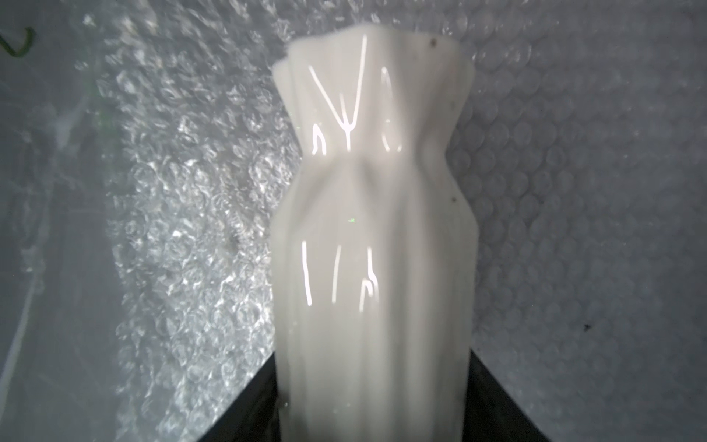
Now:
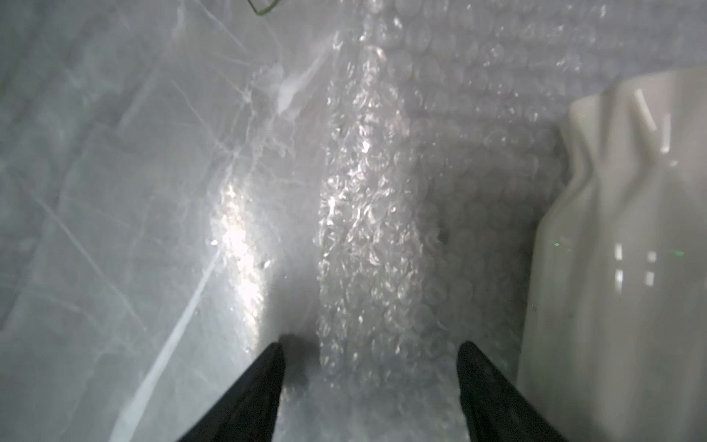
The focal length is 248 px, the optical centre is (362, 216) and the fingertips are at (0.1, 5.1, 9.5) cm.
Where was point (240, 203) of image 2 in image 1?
[43, 235]
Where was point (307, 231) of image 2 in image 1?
[110, 256]
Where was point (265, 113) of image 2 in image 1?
[48, 151]
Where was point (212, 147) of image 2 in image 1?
[7, 187]
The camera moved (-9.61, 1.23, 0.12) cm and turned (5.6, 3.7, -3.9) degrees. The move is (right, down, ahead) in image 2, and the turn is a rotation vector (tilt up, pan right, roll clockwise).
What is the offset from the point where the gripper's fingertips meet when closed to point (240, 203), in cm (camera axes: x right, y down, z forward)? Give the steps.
Same point in image 1: (43, 235)
Lens distortion: small
Corrected for the turn = (43, 235) rotated by (-5.6, -3.7, 3.9) degrees = (-8, 238)
Parallax in x = -8 - 240 = -248 px
Pixels from centre = -8 - 362 = -370 px
Depth = (focal length × move right - pixels from centre × move ahead) / parallax = (248 × (-9.61) - (-370) × 0.12) / (-248) = (-2383.28 - (-44.4)) / (-248) = -2338.88 / (-248) = 9.4 cm
Right of the camera = (x - centre x) × depth / focal length = (240 - 362) × 9.4 / 248 = -4.6 cm
Down from the camera = (y - centre y) × depth / focal length = (203 - 216) × 9.4 / 248 = -0.5 cm
Offset = (right, down, depth) - fingertips = (-4.6, -0.5, 9.4) - (0.1, 5.1, 9.5) = (-4.7, -5.6, -0.1) cm
Is that point where the fingertips would close? no
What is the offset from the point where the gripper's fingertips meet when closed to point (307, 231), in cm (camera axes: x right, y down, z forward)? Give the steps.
Same point in image 1: (110, 256)
Lens distortion: small
Corrected for the turn = (110, 256) rotated by (-5.6, -3.7, 3.9) degrees = (67, 266)
Parallax in x = 67 - 307 = -240 px
Pixels from centre = 67 - 362 = -295 px
Depth = (focal length × move right - pixels from centre × move ahead) / parallax = (248 × (-9.61) - (-295) × 0.12) / (-240) = (-2383.28 - (-35.4)) / (-240) = -2347.88 / (-240) = 9.8 cm
Right of the camera = (x - centre x) × depth / focal length = (307 - 362) × 9.8 / 248 = -2.2 cm
Down from the camera = (y - centre y) × depth / focal length = (231 - 216) × 9.8 / 248 = 0.6 cm
Offset = (right, down, depth) - fingertips = (-2.2, 0.6, 9.8) - (0.1, 5.1, 9.5) = (-2.3, -4.5, 0.3) cm
Is that point where the fingertips would close? no
